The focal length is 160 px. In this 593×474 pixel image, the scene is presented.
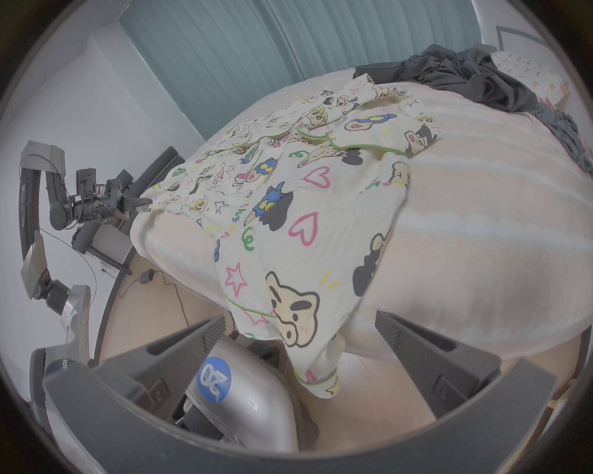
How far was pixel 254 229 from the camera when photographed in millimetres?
133

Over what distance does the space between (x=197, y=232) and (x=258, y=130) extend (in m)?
0.287

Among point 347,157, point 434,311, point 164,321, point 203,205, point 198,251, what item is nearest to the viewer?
point 434,311

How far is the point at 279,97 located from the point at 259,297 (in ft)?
3.112

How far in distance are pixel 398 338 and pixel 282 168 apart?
0.167m

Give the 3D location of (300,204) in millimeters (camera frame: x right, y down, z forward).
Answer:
(3, -22, 109)

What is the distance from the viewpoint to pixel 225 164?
27.0 cm

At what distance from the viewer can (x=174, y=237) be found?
22.7 centimetres

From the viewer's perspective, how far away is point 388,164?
4.17 inches

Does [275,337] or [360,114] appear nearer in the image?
[275,337]

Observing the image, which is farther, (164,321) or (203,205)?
(164,321)

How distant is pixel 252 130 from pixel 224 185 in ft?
0.797

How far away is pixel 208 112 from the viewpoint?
1.554 meters

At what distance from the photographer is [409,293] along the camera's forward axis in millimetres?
80

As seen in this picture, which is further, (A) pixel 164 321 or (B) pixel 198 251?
(A) pixel 164 321

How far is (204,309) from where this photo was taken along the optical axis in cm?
65.2

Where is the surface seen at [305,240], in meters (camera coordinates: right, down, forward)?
(0.006, 0.002, 0.100)

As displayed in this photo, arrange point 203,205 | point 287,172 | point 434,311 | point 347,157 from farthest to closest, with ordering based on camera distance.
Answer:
point 203,205, point 287,172, point 347,157, point 434,311

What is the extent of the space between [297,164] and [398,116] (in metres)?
0.117

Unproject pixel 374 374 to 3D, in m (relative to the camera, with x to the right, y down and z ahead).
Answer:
(0.208, 0.363, 0.317)

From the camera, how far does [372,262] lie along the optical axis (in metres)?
0.088

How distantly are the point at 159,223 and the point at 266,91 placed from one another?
1.735 m

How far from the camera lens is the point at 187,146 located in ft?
5.708
